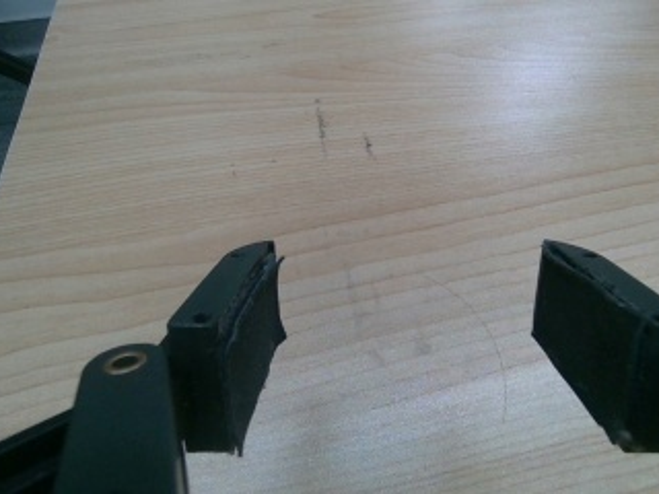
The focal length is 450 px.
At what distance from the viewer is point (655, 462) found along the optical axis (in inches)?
4.94

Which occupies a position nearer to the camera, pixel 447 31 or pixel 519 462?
pixel 519 462

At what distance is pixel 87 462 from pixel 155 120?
20.9 cm

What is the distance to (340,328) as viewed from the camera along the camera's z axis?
0.163m

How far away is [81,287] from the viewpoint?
0.181m

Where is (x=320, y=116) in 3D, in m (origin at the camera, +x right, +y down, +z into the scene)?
(-0.004, -0.066, 0.226)

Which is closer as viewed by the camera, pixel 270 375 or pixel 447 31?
pixel 270 375

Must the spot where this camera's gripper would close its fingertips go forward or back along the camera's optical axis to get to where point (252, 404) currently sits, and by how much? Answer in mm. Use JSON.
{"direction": "back", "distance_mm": 26}

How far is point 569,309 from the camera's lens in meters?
0.087

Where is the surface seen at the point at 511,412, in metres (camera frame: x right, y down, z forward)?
(0.060, 0.054, 0.142)

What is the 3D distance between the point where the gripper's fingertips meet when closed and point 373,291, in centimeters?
5.9

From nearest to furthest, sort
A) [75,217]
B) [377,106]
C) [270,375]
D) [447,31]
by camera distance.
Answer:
[270,375]
[75,217]
[377,106]
[447,31]

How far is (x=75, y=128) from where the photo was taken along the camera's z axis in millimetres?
232

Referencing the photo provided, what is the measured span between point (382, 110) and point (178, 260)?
12.3cm

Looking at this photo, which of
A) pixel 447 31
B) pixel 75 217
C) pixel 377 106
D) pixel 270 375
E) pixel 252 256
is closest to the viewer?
pixel 252 256

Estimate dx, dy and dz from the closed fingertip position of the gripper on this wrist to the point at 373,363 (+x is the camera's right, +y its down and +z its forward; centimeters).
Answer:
(-0.2, 3.3, 4.2)

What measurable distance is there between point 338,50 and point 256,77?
0.050 metres

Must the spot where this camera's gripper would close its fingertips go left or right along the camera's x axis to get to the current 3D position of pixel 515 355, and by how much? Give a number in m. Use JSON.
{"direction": "right", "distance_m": 0.048}

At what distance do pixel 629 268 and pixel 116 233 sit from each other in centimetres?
20.9

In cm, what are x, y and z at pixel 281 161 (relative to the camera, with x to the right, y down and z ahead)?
(-2.2, -4.0, 21.1)

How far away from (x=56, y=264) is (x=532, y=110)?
0.752 feet

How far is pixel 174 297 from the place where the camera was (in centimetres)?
17.5

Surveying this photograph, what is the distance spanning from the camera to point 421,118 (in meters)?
0.222

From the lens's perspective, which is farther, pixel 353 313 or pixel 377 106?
pixel 377 106

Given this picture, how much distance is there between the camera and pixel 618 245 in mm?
173

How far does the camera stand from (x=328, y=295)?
0.560 ft

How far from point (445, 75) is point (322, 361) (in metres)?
0.171
